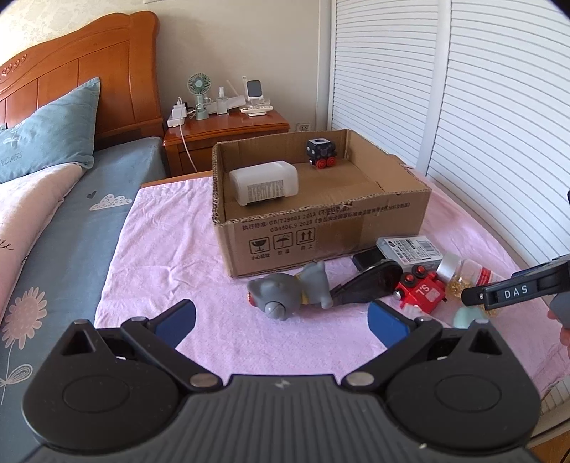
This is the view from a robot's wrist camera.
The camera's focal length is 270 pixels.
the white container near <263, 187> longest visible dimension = 8.7cm
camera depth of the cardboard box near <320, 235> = 27.5cm
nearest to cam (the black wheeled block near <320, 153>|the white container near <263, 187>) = the white container
